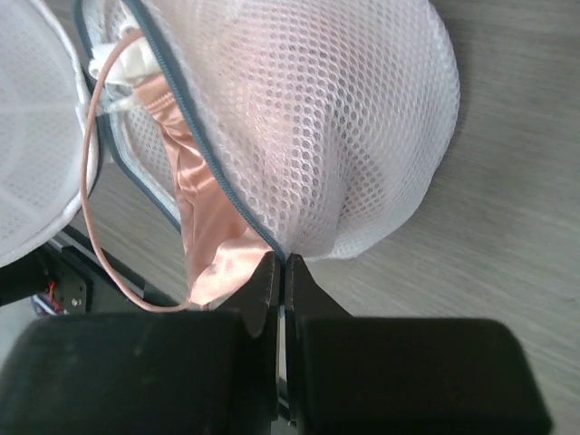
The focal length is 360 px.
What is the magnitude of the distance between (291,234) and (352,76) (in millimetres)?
65

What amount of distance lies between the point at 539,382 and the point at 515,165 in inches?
4.88

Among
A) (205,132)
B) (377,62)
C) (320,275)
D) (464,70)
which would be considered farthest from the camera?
(320,275)

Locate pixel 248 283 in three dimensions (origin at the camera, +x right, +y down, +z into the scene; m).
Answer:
(-0.013, 0.020, 0.105)

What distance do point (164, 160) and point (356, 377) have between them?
212mm

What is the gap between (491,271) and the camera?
199 millimetres

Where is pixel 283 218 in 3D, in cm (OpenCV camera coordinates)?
(-0.3, 0.1, 12.5)

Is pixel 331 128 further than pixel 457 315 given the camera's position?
No

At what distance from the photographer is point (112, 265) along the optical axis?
1.304 ft

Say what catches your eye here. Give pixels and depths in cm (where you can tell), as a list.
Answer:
- bra (213, 263)
- thin strap (85, 181): 20.5 cm
- zipper (208, 154)

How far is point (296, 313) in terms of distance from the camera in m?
0.082

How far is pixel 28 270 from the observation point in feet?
1.432

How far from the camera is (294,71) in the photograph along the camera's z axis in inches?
5.03

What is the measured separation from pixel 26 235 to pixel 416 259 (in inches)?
8.85

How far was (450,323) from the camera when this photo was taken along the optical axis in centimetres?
3.5

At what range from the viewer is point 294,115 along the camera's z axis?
12.6cm

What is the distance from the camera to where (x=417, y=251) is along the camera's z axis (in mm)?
219

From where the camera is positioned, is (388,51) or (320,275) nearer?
(388,51)
